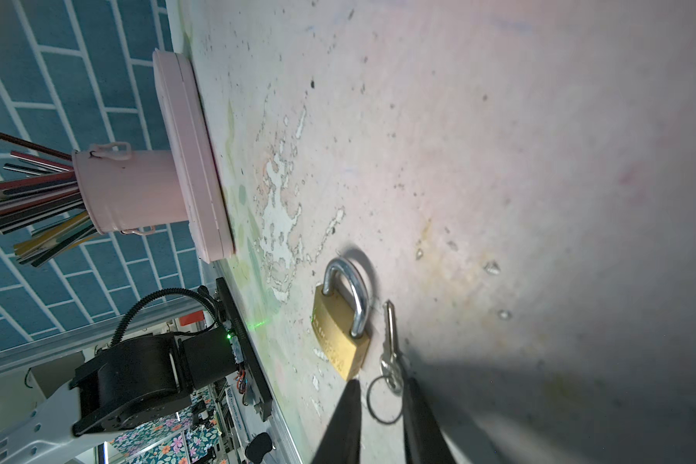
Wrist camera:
How far ahead of the fingertips, in the direction they point, is the brass padlock at pixel <339, 341>?
1) 2 cm
2) 1 cm
=> 1
up or down, gripper frame, gripper line to the key at pixel <389, 321>, how far
Roughly is fine.
=> Up 2 cm.
Does the brass padlock at pixel <339, 341> lie left or right of the jaws?
1) right
2) left
=> 2
